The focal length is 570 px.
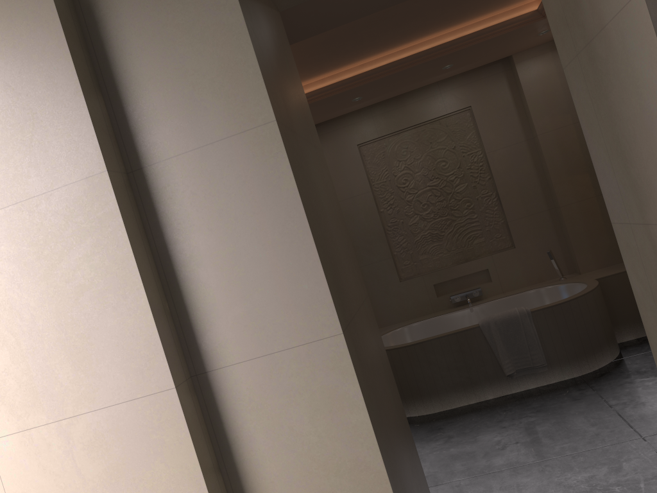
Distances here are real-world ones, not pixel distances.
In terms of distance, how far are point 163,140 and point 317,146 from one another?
29.5 inches

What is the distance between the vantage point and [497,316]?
408 cm

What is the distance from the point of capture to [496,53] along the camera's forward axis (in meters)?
4.63

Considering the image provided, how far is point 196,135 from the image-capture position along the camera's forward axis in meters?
1.65

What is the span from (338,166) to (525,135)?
168cm

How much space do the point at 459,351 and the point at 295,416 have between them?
8.92ft

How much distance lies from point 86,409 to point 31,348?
24 cm

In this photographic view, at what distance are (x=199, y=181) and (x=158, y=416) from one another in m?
0.67

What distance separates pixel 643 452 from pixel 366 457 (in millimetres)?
1855

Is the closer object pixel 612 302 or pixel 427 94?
pixel 612 302

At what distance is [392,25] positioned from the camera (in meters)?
3.67

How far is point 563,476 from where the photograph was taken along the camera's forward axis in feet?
9.07

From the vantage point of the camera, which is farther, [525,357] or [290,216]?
[525,357]

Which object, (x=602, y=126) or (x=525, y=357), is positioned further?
(x=525, y=357)

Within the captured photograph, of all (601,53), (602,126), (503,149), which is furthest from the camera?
(503,149)

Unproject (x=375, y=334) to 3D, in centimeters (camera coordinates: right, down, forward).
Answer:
(18, 35, 224)

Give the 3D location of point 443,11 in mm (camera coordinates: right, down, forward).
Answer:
(753, -1533, 3721)

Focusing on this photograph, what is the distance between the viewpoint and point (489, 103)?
504 cm

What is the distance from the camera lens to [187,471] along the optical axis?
159 centimetres

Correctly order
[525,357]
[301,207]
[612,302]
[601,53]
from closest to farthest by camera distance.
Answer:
[301,207], [601,53], [525,357], [612,302]

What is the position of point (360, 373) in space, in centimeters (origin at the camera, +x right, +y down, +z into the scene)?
(9, 37, 168)

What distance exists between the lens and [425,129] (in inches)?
203

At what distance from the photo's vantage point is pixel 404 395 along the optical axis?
4281mm
